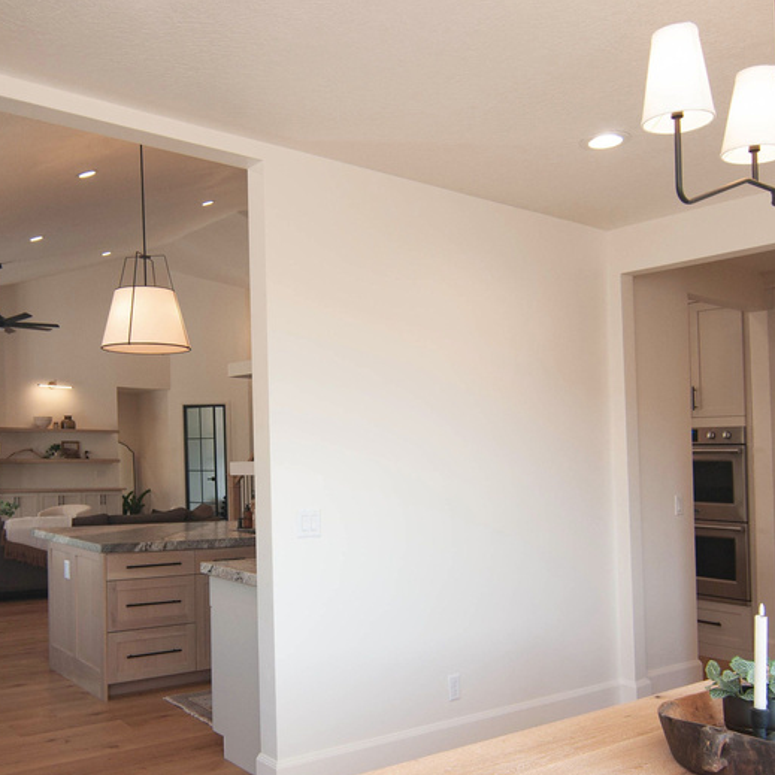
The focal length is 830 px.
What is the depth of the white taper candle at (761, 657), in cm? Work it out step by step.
Edge pixels: (762, 603), (760, 710)
Actual size ≈ 17.2 cm
Size in pixels = √((762 − 760)² + (710 − 603)²) = 107 px
Distance from the camera = focal length × actual size / size in pixels = 830 × 17.2 / 107 = 133.4 cm
